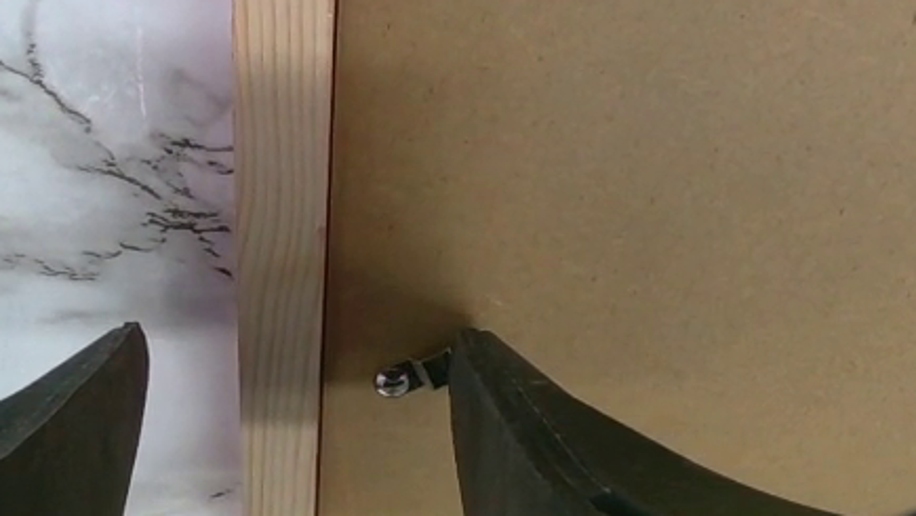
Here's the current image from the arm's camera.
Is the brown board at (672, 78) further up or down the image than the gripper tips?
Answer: up
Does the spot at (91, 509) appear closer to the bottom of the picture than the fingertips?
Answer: yes
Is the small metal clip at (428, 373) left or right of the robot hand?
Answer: right
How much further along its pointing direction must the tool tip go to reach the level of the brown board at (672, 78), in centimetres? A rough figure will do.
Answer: 2cm
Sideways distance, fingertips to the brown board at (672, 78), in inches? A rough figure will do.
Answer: 2in to the right
